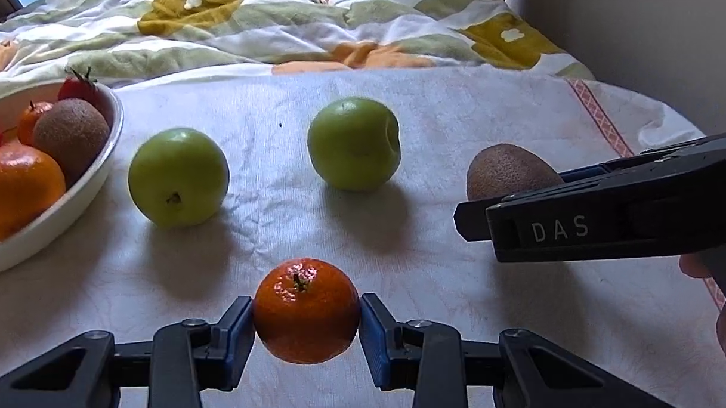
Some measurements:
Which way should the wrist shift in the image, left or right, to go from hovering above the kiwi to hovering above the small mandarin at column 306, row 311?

left

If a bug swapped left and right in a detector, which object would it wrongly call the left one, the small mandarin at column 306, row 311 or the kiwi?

the kiwi

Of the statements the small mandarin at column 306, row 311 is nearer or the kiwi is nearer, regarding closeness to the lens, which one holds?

the small mandarin is nearer

